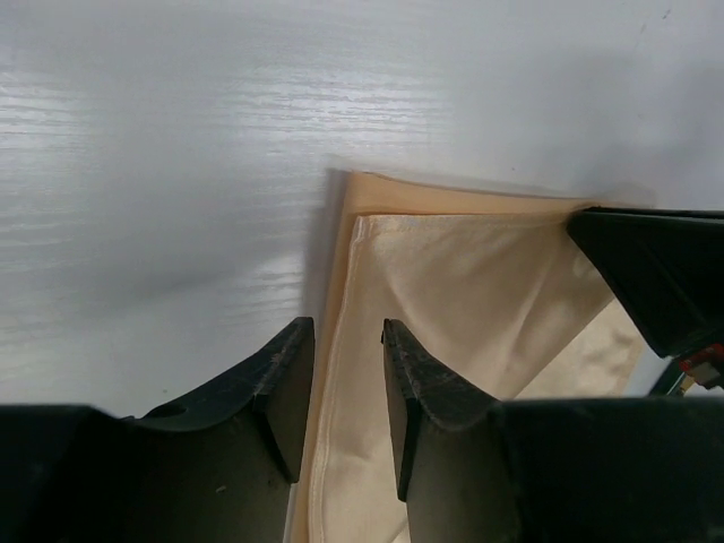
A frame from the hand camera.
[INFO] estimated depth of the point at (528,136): 21.2 centimeters
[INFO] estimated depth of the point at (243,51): 14.5 centimeters
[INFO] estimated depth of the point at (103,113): 13.3 centimeters
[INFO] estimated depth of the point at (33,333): 14.3 centimeters
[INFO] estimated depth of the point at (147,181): 14.4 centimeters
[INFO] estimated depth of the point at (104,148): 13.6 centimeters
